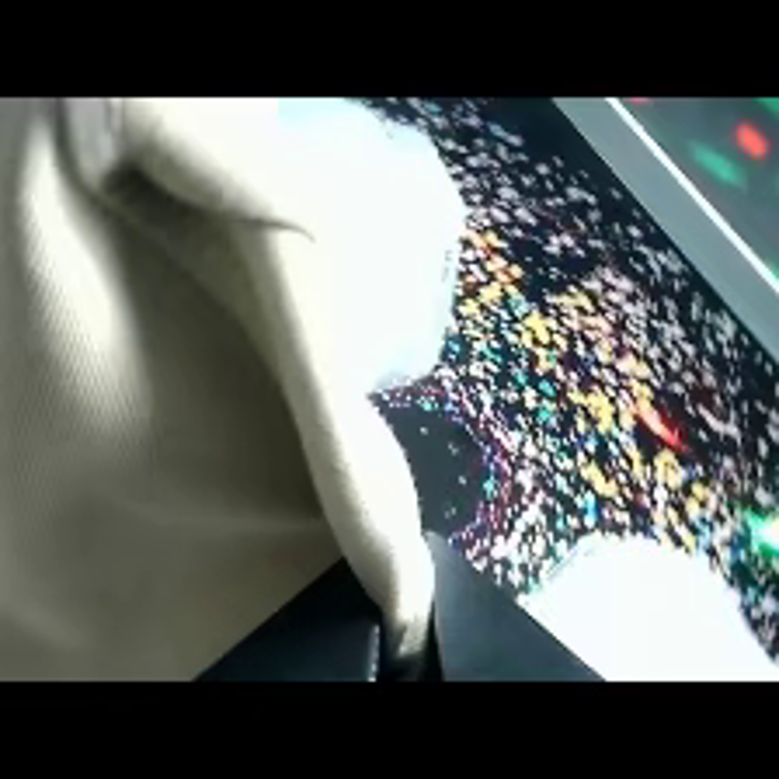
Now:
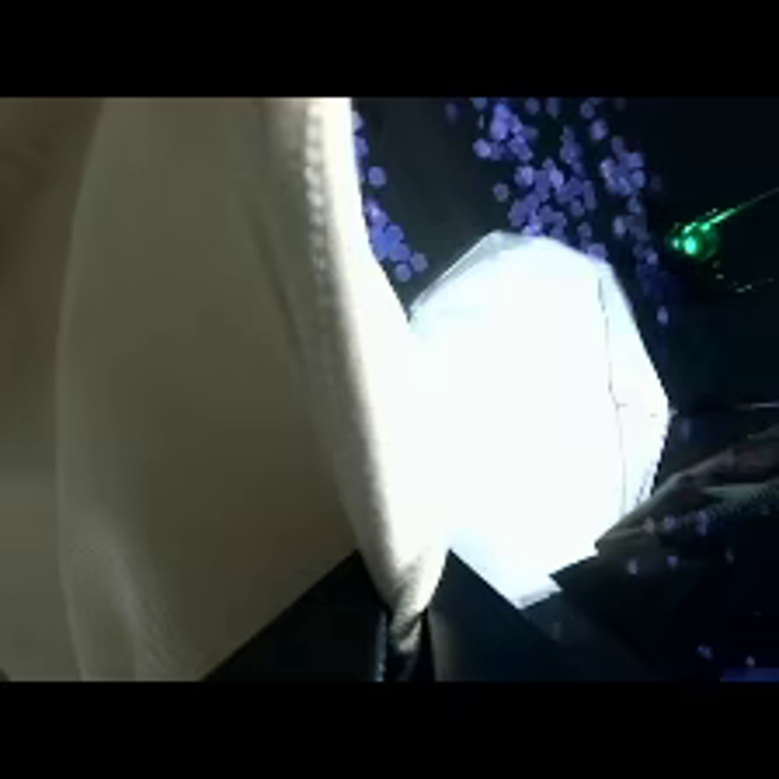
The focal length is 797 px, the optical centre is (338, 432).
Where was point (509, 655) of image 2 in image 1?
on the gripper
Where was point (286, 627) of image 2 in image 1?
on the gripper
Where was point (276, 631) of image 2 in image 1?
on the gripper
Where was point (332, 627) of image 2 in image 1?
on the gripper
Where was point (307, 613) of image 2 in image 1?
on the gripper
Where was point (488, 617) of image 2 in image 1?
on the gripper
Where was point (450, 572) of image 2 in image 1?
on the gripper
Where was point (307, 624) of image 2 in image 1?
on the gripper
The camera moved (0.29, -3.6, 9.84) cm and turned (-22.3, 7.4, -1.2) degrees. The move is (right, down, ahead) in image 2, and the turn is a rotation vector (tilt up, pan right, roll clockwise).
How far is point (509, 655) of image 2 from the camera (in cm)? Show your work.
Match in image 1: it moves with the camera, so can't triangulate
Depth by eye ≈ 11.0 cm
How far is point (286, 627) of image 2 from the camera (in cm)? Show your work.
Match in image 1: it moves with the camera, so can't triangulate
Depth by eye ≈ 11.7 cm
